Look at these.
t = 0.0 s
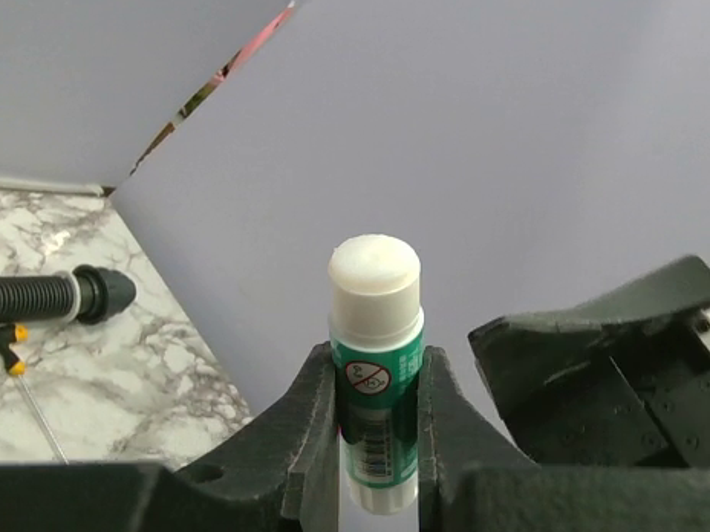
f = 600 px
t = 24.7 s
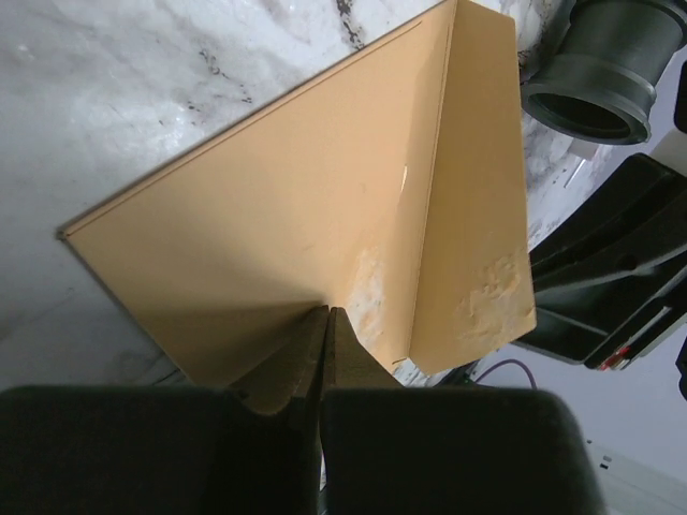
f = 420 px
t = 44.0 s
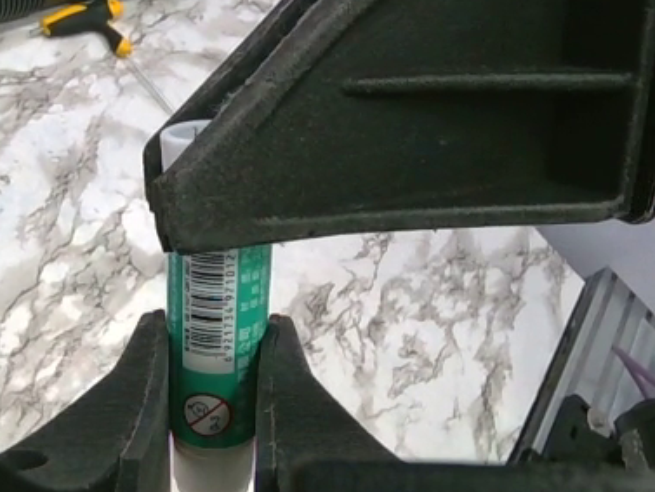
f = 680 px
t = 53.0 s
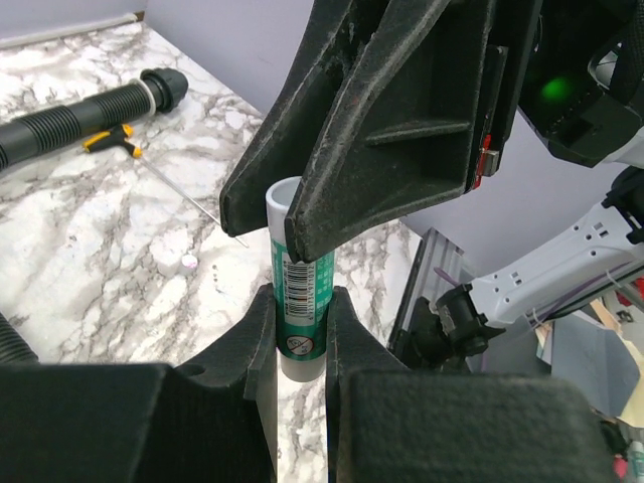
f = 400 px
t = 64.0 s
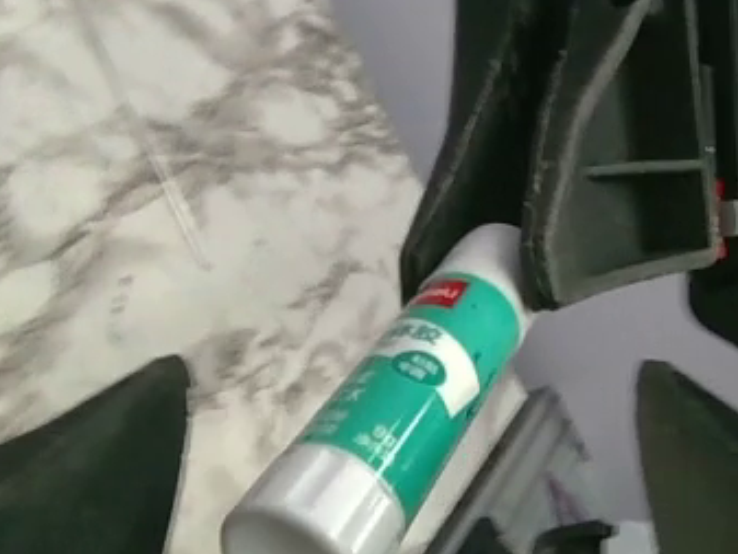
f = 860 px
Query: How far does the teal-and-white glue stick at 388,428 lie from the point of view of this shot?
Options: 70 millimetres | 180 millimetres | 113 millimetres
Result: 113 millimetres
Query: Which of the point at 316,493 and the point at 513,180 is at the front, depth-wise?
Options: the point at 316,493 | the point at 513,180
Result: the point at 316,493
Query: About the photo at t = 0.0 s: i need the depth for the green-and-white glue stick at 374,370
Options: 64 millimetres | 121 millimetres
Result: 121 millimetres
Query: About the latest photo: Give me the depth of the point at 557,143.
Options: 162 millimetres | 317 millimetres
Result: 162 millimetres
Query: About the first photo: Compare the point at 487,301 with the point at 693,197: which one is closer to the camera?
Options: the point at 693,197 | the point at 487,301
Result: the point at 693,197
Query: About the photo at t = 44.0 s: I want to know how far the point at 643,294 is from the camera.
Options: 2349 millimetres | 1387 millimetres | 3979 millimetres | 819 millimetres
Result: 819 millimetres
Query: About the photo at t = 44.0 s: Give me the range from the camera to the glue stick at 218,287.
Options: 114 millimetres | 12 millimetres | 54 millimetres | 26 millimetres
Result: 114 millimetres
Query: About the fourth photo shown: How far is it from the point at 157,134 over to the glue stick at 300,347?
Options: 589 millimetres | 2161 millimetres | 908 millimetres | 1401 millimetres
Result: 589 millimetres
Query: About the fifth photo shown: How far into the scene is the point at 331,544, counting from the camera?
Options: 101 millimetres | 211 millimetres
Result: 101 millimetres
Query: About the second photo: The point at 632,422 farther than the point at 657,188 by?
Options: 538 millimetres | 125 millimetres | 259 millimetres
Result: 538 millimetres
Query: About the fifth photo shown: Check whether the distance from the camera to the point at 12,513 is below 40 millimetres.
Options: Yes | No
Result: No
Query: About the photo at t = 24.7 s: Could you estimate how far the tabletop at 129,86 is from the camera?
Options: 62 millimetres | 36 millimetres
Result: 62 millimetres
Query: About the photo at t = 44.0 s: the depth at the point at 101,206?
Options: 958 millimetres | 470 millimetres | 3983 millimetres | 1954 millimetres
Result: 470 millimetres
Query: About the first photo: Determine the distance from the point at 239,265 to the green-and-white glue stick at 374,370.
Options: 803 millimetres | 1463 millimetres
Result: 803 millimetres
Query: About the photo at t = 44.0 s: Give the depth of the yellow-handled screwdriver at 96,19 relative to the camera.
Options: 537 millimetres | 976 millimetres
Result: 537 millimetres
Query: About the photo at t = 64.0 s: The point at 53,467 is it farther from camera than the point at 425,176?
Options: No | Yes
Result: No
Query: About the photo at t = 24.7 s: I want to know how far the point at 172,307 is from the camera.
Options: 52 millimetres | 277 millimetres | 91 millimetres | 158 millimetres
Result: 91 millimetres
